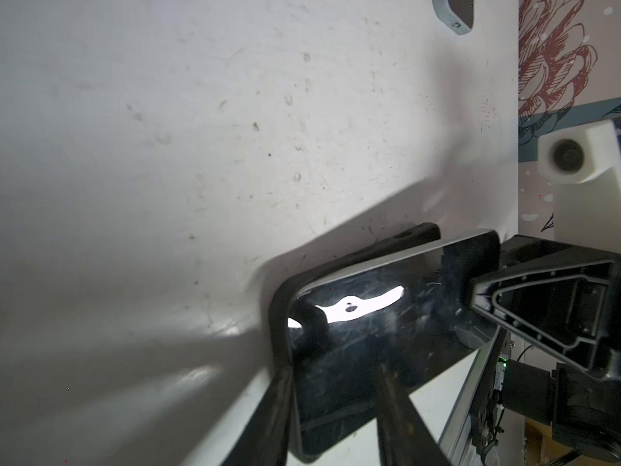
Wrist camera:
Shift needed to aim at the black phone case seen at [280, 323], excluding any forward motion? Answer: 19 millimetres to the left and 15 millimetres up
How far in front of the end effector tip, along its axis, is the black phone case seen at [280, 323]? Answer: 10 millimetres
